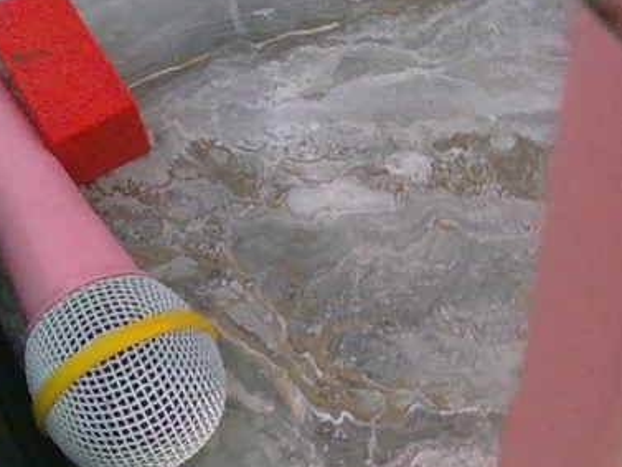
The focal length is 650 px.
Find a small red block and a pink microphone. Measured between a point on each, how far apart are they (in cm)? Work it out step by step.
Small red block: pixel (65, 78), depth ~ 20.8 cm
Pink microphone: pixel (65, 274), depth ~ 17.5 cm
Offset in the image plane ~ 6.5 cm
Depth offset = 20.8 - 17.5 = 3.3 cm
Straight-line distance = sqrt(offset in the image plane**2 + depth offset**2) = sqrt(6.5**2 + 3.3**2) = 7.3 cm
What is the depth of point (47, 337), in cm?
16.4
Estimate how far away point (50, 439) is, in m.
0.174
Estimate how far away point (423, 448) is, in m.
0.209
